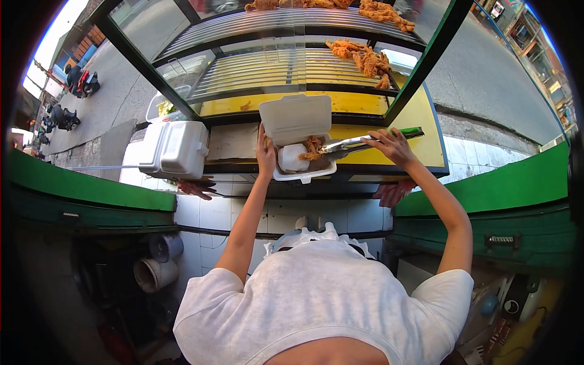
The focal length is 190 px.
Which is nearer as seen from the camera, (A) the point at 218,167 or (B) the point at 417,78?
(B) the point at 417,78

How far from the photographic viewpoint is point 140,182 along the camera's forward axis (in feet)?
4.900

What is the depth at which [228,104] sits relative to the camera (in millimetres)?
706

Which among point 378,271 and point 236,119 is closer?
point 378,271

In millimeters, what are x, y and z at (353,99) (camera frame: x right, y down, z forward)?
(194, -273, 580)

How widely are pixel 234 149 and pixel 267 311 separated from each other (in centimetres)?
50.3

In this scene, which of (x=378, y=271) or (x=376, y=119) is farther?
(x=376, y=119)

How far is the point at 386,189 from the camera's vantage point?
748mm

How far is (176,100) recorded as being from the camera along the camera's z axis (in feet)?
1.415

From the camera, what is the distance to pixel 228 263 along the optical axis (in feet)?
1.051

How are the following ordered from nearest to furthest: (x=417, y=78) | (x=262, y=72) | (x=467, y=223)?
(x=467, y=223)
(x=417, y=78)
(x=262, y=72)

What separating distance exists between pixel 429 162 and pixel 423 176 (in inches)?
10.72

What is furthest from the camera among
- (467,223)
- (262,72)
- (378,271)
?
(262,72)

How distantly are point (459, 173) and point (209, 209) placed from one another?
7.747 ft

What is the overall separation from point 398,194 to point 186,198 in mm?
1581

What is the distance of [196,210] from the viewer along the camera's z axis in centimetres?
141.1

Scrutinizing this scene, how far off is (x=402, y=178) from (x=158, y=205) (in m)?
1.580

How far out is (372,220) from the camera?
1.326 metres

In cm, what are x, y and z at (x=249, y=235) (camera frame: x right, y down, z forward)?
(-11.3, 13.6, 43.1)

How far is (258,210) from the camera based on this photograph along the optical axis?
1.522ft

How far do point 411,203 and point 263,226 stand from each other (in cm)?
110.6

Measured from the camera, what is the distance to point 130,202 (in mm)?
871

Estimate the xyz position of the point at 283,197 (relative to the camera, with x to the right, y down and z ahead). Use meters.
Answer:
(-0.092, 0.130, 1.325)
